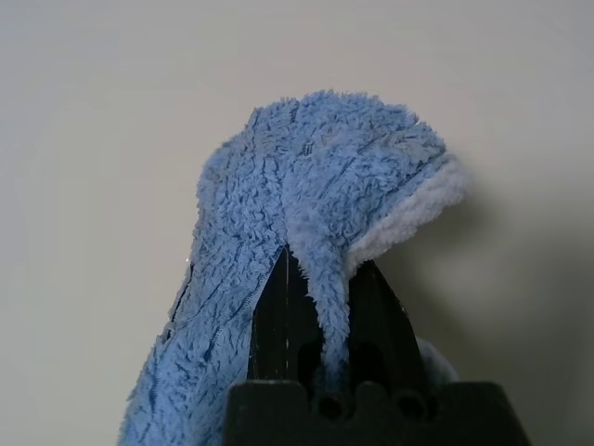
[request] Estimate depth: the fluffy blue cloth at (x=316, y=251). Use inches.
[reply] 3.6 in.
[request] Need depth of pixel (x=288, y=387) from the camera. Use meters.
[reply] 0.062 m or so.
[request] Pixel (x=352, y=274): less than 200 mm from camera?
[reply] yes
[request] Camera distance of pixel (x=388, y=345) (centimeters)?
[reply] It's roughly 7.5 cm from the lens.
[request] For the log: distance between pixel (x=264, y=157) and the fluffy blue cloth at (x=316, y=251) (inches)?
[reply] Looks like 1.5 in.
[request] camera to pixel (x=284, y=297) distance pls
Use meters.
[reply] 0.090 m or so.
